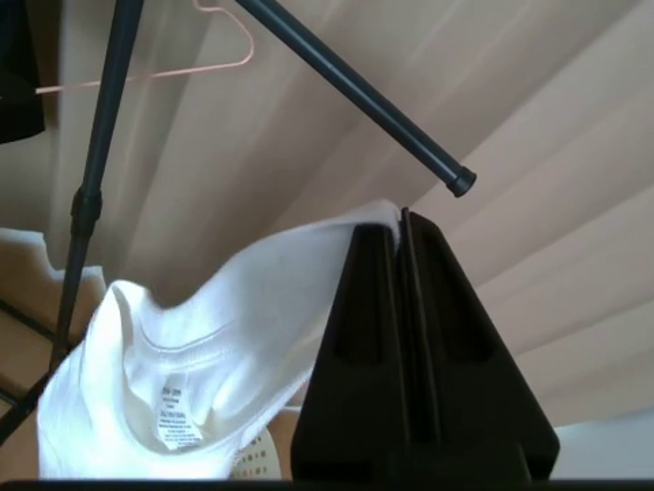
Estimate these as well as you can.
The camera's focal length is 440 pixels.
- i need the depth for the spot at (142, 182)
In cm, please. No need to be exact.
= 95
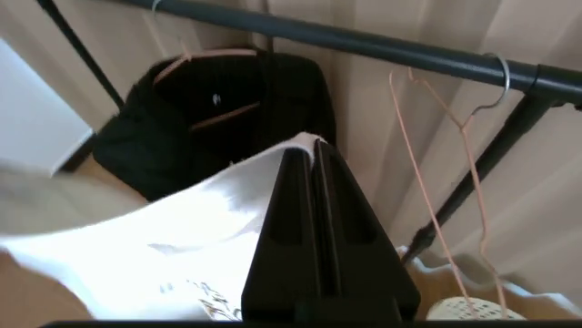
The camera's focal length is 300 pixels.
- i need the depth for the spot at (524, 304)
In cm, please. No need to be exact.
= 118
